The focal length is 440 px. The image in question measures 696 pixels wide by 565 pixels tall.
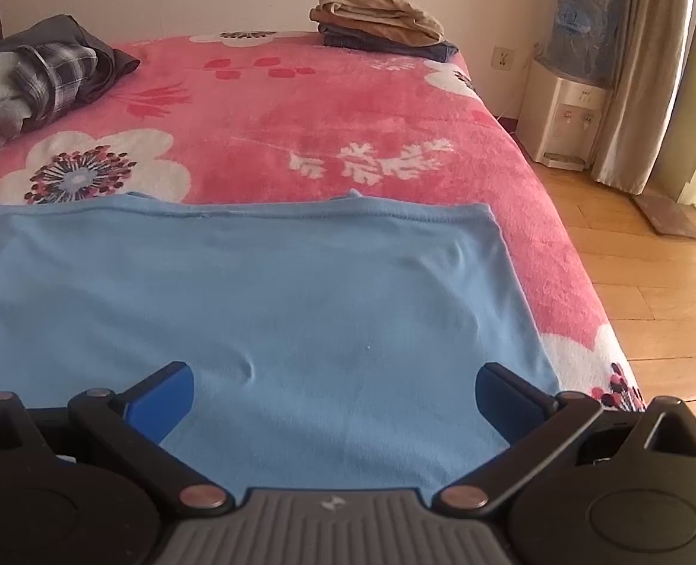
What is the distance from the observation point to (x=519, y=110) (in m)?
1.630

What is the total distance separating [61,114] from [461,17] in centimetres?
145.0

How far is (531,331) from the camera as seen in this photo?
263 millimetres

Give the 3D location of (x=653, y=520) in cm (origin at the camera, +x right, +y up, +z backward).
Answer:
(4.4, -3.4, -4.5)

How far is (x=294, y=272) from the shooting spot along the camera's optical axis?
29.0 cm

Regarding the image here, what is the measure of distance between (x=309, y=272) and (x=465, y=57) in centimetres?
156.6

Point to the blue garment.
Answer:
[230,311]

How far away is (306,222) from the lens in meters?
0.328

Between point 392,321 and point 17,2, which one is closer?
point 392,321

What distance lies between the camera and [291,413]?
217mm

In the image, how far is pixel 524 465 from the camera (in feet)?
0.215

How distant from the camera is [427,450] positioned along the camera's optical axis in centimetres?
20.4

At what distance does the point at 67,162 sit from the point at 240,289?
29.7 centimetres

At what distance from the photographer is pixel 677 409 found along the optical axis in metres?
0.073

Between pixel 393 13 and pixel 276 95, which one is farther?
pixel 393 13

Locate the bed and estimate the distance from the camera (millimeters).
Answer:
[383, 93], 546 millimeters

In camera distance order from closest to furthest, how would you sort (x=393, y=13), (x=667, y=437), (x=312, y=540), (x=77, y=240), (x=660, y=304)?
1. (x=312, y=540)
2. (x=667, y=437)
3. (x=77, y=240)
4. (x=393, y=13)
5. (x=660, y=304)

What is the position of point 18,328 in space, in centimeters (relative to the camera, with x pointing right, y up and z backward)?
(-22.4, -3.4, -24.0)

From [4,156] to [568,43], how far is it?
1.622 meters
